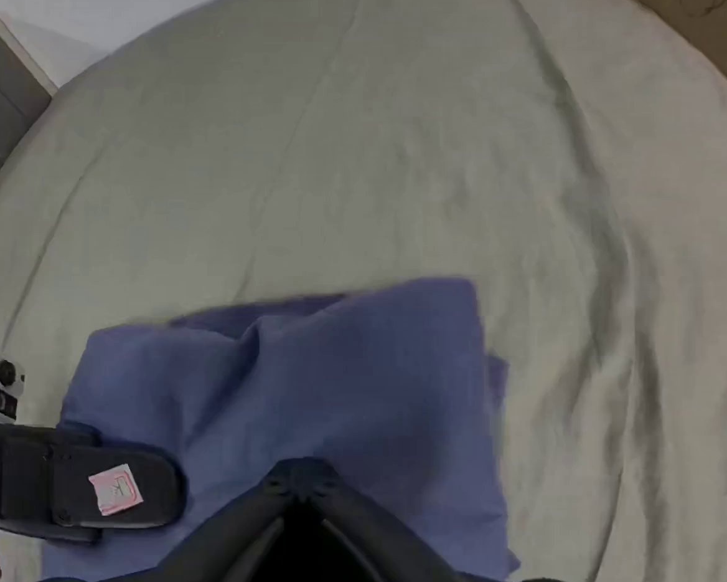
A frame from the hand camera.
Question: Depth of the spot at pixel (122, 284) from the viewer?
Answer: About 8.6 inches.

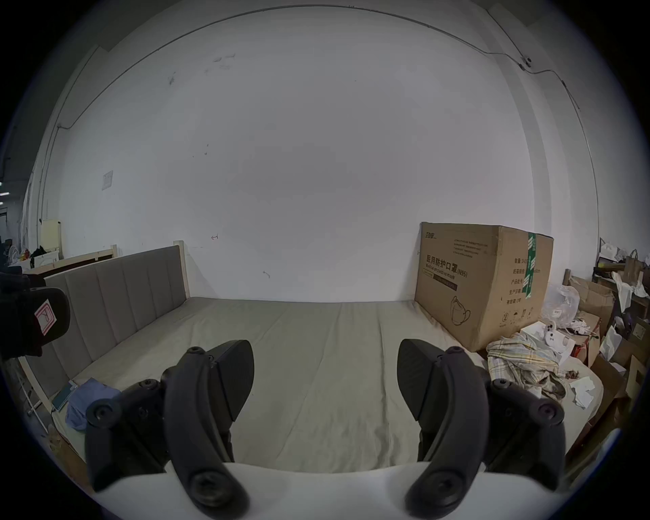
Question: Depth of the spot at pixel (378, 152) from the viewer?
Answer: About 38.7 inches.

